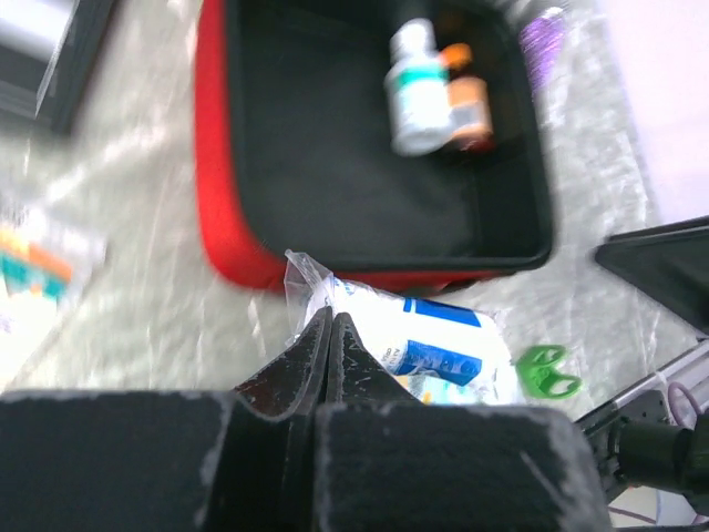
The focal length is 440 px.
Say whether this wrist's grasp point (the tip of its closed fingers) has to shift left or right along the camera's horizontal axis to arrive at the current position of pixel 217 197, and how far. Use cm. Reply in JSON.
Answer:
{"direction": "left", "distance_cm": 6.9}

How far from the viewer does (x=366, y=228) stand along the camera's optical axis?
1.122ft

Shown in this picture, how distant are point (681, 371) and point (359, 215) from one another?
503mm

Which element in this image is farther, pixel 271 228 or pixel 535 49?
pixel 535 49

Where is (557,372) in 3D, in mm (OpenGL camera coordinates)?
(195, -99, -411)

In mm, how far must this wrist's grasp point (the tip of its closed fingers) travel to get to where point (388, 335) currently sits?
22

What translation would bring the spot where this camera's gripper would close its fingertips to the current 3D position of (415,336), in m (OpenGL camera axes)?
(0.029, -0.008, -0.013)

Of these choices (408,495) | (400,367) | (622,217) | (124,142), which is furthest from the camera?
(622,217)

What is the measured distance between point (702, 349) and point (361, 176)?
57.0cm

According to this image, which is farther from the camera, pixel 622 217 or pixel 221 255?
pixel 622 217

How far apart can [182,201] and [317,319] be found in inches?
7.50

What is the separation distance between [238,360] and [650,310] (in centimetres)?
52.6

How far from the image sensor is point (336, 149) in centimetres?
34.2

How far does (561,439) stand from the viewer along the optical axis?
3.2 cm

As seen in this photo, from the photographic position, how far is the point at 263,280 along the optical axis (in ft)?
0.863

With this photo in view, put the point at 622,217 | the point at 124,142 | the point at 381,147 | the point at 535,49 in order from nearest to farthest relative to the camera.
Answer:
the point at 124,142, the point at 381,147, the point at 535,49, the point at 622,217

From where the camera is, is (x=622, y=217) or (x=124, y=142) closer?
(x=124, y=142)

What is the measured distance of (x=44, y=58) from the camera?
0.238 meters

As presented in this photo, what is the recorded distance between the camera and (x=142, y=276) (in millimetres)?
263

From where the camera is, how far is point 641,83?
0.623 meters

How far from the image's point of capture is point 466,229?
1.297ft

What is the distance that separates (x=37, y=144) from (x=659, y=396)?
0.645m

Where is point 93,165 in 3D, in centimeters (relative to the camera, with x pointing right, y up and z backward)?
(-15.7, 6.2, -26.0)

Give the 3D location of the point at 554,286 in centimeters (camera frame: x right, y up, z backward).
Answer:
(21.4, -1.9, -45.7)

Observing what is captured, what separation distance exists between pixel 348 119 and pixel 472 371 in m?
0.249

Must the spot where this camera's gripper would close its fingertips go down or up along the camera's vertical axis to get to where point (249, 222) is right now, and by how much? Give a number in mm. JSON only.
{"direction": "up", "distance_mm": 41}

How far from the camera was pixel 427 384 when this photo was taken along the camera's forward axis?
0.171 m
